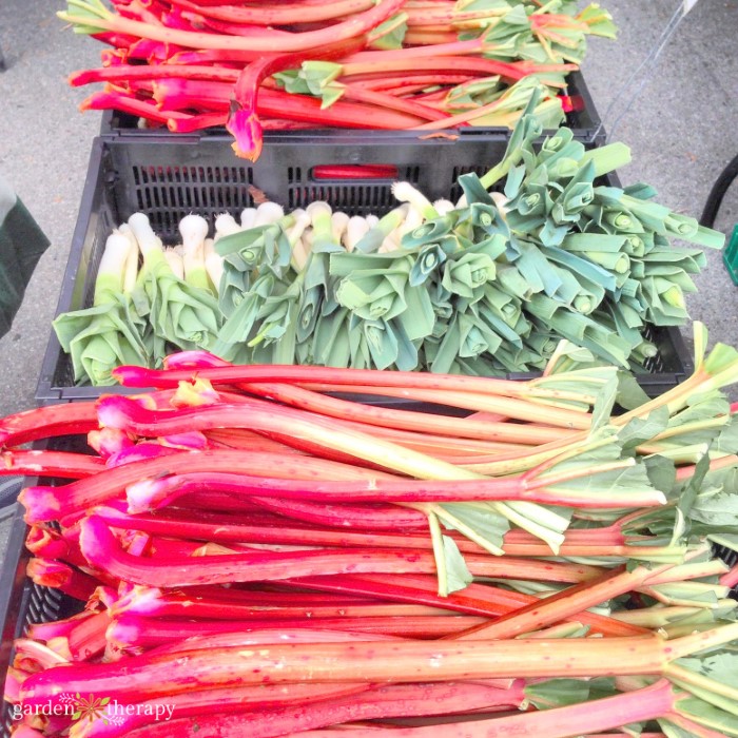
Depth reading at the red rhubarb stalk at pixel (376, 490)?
That's 90.3 cm.
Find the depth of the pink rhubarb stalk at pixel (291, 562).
Close to 89.0 cm.
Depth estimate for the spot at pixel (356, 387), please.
The spot at pixel (356, 387) sits about 99.5 cm away.
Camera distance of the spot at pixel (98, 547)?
Depth: 86.9 cm.
